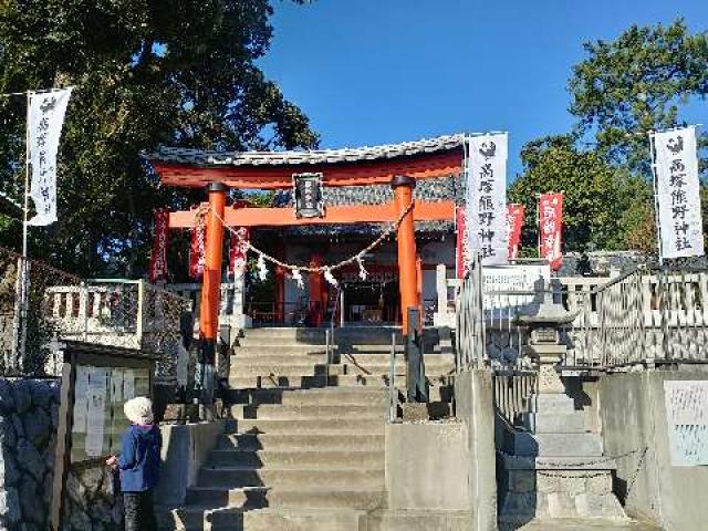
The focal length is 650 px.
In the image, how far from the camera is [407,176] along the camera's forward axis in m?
12.5

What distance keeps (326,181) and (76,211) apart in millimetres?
6132

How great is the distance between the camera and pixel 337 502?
25.0 ft

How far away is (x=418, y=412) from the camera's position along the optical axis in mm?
7859

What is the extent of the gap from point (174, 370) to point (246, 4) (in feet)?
37.8

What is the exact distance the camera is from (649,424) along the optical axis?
280 inches

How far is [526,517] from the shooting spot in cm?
762

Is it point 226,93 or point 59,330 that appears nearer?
point 59,330

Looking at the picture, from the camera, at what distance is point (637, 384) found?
7.39 meters

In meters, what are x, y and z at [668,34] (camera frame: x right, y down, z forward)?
(16.07, -11.78, 33.12)

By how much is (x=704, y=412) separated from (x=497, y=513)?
2.44 m

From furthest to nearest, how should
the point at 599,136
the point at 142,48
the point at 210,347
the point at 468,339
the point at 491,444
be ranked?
the point at 599,136, the point at 142,48, the point at 210,347, the point at 468,339, the point at 491,444

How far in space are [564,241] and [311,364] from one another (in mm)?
20594

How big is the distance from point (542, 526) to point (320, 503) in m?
2.55

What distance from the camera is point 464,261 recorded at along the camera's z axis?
54.9ft

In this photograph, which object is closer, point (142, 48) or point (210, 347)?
point (210, 347)

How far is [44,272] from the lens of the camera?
9.49 metres

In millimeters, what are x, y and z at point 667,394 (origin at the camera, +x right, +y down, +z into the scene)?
(3347, 1375, 6922)

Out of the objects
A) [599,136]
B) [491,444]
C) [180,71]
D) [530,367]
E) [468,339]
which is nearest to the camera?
[491,444]

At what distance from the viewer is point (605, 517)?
24.9ft

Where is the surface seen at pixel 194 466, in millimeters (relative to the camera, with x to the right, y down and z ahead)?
(-1953, 2453, 7926)

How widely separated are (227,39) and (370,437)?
13782 millimetres

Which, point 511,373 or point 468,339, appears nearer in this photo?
point 468,339
